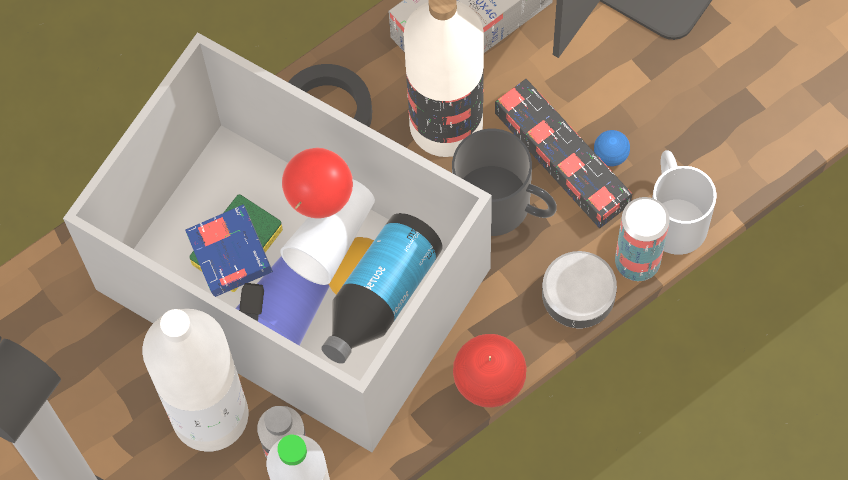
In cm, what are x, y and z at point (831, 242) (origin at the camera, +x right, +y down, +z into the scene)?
(59.9, 0.4, 321.1)

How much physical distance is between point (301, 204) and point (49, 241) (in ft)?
1.221

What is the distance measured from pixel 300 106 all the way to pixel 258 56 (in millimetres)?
953

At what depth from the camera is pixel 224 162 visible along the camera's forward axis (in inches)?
102.36

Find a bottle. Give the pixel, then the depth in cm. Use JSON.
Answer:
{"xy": [196, 379], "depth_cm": 225.0}

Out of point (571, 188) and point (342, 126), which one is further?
point (571, 188)

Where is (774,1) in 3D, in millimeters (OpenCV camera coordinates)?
(428, -291, 2667)

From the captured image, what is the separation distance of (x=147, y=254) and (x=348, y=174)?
1.043 ft

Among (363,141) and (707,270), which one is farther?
(707,270)

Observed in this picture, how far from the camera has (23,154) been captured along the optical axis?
129.63 inches

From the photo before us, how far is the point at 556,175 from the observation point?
256.9cm

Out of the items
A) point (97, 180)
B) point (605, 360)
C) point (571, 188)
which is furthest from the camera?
point (605, 360)

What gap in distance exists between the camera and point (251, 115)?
2.526 meters

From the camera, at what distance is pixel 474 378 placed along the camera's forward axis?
95.42 inches

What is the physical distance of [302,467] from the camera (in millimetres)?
2302

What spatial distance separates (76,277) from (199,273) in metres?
0.144

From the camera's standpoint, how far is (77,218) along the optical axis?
234.2cm

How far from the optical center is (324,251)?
2386 mm

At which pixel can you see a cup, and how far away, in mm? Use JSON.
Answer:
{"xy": [327, 238], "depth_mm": 2393}
